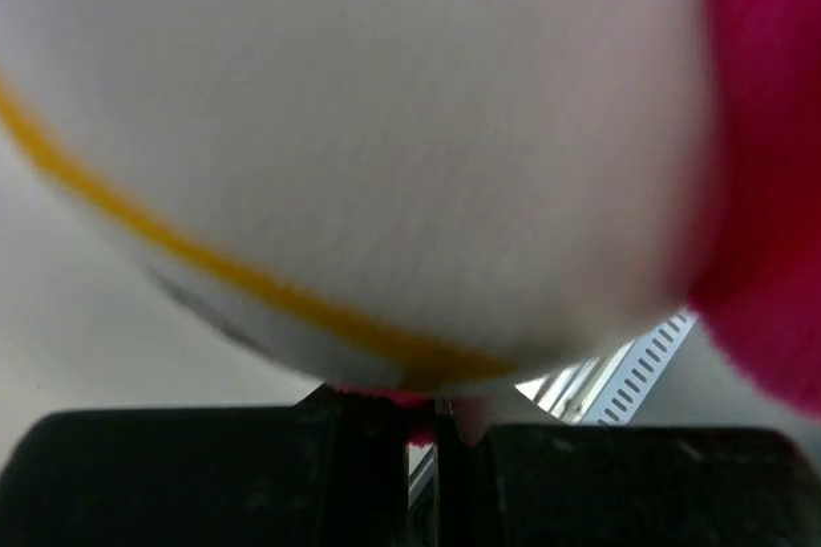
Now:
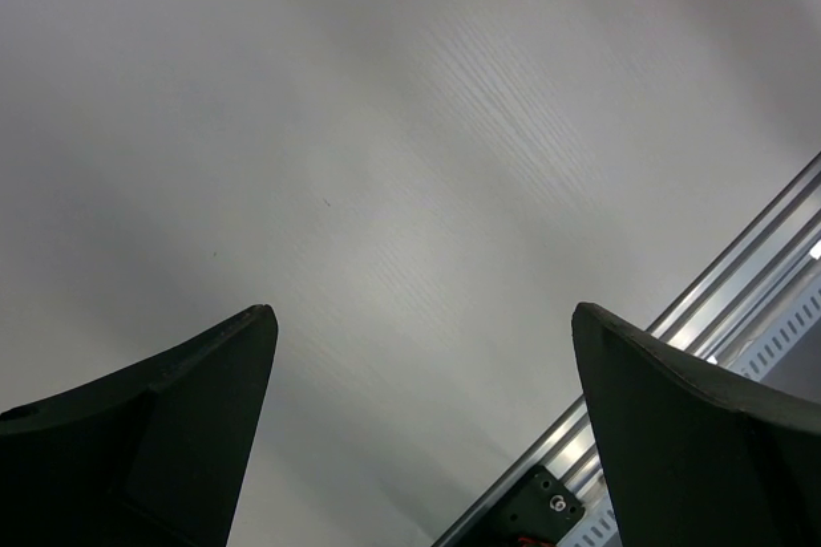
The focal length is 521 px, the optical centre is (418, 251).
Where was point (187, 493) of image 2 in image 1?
on the gripper
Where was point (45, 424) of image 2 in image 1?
on the gripper
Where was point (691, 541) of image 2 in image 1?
on the gripper
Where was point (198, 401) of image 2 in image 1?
on the gripper
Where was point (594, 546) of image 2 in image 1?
hidden
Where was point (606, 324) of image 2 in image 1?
on the gripper
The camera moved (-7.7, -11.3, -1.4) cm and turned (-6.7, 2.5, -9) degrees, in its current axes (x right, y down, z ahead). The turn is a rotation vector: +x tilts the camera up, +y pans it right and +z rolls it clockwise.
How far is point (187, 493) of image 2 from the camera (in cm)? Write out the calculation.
In image 1: it moves with the camera, so can't triangulate
Depth ≈ 9.7 cm
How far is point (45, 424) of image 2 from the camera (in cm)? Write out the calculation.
In image 1: it moves with the camera, so can't triangulate
Depth ≈ 6.5 cm
